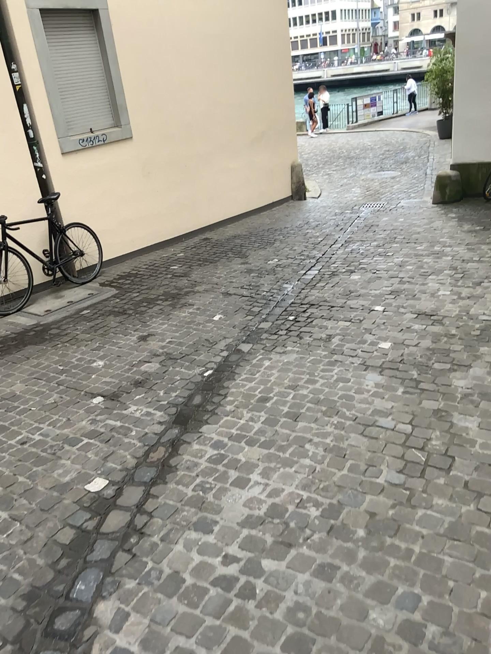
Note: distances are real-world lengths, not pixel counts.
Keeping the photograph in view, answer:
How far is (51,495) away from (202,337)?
1949 mm

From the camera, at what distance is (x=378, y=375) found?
339cm

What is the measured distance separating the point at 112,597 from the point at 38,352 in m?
2.68

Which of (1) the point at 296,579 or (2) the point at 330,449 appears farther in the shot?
(2) the point at 330,449

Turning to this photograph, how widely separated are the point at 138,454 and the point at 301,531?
1.03 m

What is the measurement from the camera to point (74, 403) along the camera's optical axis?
135 inches

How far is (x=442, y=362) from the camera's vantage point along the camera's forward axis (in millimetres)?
3443

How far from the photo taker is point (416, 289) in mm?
4754

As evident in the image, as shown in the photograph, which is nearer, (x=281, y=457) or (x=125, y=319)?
(x=281, y=457)

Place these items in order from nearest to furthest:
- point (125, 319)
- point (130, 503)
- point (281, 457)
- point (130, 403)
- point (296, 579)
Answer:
point (296, 579)
point (130, 503)
point (281, 457)
point (130, 403)
point (125, 319)

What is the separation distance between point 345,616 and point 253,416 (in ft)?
4.55

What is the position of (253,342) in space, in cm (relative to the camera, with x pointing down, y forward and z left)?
(17, 409, -7)

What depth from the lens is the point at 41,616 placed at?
1933 millimetres

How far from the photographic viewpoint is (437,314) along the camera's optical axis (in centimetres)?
419

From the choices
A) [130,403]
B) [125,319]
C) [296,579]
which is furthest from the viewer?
[125,319]

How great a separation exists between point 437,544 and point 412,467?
48 centimetres

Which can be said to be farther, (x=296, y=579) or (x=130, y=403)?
(x=130, y=403)

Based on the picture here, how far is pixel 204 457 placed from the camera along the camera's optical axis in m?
2.74

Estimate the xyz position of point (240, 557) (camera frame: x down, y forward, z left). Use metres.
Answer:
(0.91, 2.08, 0.02)

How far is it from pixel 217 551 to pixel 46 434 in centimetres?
144

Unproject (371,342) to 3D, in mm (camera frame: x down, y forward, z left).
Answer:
(160, 3863, -897)

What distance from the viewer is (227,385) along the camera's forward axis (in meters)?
3.46

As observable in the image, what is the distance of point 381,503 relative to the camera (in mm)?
2287
